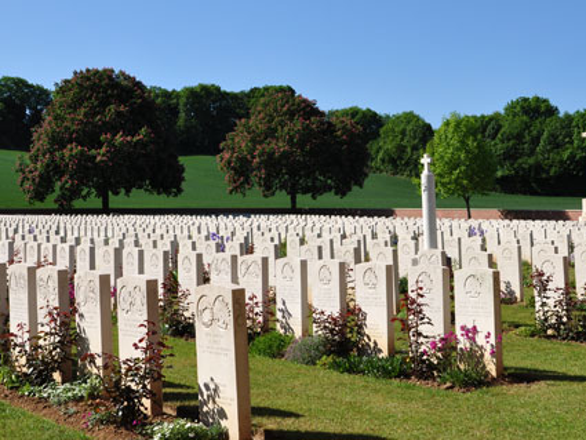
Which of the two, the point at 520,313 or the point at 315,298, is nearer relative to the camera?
the point at 315,298

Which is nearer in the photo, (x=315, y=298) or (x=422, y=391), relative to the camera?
(x=422, y=391)

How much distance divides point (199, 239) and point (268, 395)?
32.0 ft

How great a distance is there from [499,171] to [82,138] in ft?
150

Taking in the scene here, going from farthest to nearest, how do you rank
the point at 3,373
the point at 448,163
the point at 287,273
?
the point at 448,163
the point at 287,273
the point at 3,373

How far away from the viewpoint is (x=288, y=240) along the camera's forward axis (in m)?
16.1

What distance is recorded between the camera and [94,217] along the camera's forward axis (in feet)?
107

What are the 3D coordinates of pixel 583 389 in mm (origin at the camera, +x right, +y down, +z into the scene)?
(2998, 1750, 6697)

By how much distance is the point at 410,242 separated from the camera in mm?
14883

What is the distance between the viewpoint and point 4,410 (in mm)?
6597

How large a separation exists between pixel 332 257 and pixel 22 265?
7427 millimetres

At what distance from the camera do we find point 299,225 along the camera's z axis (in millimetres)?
23033

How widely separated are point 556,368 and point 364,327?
7.69 feet

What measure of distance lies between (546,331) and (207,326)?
5729 millimetres

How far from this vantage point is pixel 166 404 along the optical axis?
265 inches

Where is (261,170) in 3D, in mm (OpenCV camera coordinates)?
(-1959, -3096, 41780)

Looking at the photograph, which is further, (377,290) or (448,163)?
(448,163)

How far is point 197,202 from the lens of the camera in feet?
216

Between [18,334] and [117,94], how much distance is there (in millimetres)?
37797

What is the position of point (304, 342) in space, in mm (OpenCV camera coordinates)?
(144, 1572, 8548)

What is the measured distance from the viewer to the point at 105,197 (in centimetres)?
4328

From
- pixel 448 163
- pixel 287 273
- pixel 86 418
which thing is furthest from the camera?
pixel 448 163

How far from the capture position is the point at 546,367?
7.75 meters
